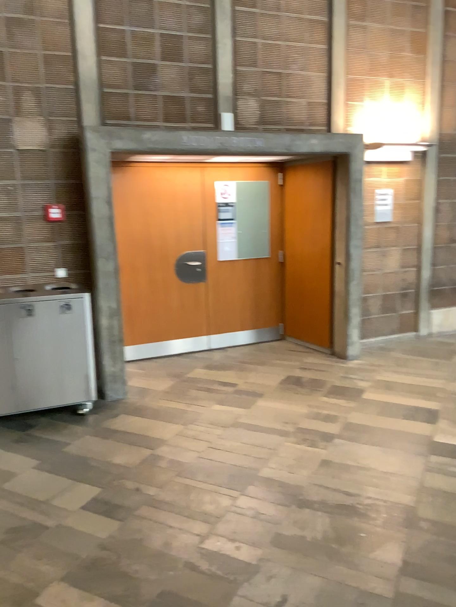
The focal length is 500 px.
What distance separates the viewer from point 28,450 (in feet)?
11.3

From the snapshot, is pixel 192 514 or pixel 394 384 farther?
pixel 394 384

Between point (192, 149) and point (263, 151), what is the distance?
688 millimetres

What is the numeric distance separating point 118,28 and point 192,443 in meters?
3.40

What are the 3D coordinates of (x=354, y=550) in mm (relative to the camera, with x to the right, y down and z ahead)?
(599, 1197, 2377)

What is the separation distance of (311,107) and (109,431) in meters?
3.53

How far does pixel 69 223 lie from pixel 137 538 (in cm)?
273

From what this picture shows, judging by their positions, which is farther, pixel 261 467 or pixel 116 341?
pixel 116 341

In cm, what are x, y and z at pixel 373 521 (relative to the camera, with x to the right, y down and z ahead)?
(75, 115, 258)

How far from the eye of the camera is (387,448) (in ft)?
10.9

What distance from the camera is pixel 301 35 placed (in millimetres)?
4797

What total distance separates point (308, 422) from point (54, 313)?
208 cm

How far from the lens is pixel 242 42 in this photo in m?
4.62

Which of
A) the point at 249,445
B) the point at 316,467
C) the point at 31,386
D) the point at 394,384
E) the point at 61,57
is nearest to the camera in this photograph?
the point at 316,467

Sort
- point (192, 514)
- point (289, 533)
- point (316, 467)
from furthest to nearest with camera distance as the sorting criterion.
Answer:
1. point (316, 467)
2. point (192, 514)
3. point (289, 533)

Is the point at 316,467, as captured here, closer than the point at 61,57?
Yes

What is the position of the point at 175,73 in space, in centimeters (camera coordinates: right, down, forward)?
(-45, -197, 444)

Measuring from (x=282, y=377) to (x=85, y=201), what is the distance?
239 centimetres

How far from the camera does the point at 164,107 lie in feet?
14.6

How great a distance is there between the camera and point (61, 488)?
2.96 meters

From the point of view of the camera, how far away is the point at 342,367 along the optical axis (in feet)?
16.3

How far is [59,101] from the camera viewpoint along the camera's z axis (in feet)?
13.6

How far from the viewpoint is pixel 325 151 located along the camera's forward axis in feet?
15.8
